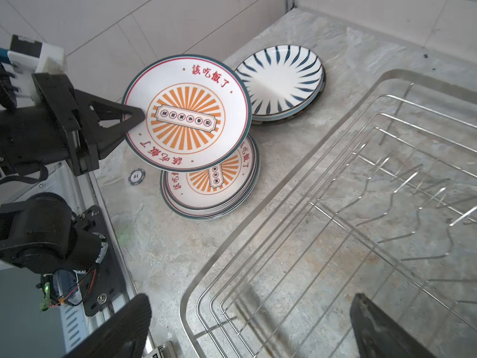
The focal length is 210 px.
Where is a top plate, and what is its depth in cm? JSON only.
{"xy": [189, 92], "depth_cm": 32.8}
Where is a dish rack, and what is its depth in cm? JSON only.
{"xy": [406, 215], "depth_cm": 30.3}
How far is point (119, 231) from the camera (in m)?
0.414
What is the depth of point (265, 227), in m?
0.348
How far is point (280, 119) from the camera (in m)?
0.415
